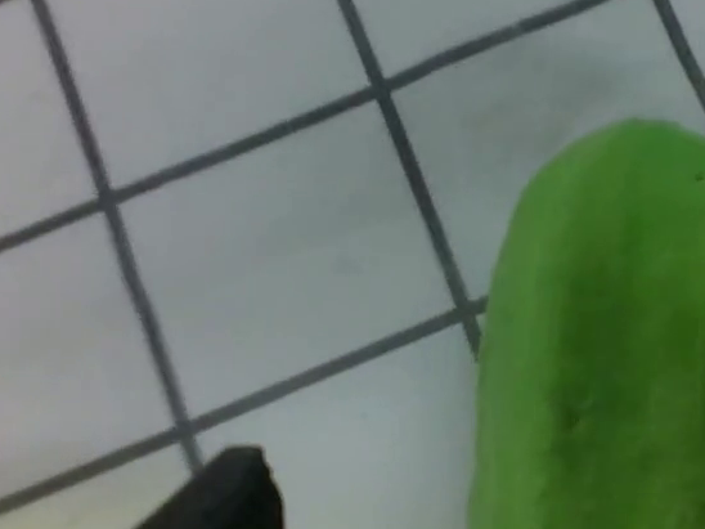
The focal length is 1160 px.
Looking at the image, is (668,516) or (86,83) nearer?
(668,516)

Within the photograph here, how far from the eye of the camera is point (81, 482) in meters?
0.185

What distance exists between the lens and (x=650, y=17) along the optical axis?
0.177 metres

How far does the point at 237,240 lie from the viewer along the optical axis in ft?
0.612

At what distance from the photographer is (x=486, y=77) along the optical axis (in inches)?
7.15

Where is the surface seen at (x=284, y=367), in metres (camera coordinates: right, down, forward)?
(-0.010, 0.016, 0.181)

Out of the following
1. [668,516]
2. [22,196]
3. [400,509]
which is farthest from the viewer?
[22,196]

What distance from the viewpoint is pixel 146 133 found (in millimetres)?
192

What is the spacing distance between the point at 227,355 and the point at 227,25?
0.054 m

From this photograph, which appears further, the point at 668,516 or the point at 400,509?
the point at 400,509

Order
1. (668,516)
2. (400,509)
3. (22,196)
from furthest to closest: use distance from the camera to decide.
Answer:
(22,196) > (400,509) > (668,516)

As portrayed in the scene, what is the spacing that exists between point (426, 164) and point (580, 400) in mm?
61

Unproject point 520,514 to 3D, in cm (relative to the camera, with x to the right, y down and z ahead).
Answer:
(1.9, 2.9, 13.3)

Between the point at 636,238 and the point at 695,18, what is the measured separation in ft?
0.193

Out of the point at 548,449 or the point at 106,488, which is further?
the point at 106,488

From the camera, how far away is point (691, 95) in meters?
0.173

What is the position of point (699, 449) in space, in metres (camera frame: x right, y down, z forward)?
(0.039, 0.021, 0.128)

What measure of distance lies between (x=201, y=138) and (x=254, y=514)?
0.095 meters

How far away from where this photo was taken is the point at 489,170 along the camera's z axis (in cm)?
17.9

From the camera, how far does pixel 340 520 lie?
6.92 inches

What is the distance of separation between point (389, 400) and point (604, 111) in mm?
55

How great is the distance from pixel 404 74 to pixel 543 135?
0.97 inches

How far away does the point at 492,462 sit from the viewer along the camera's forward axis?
140 mm
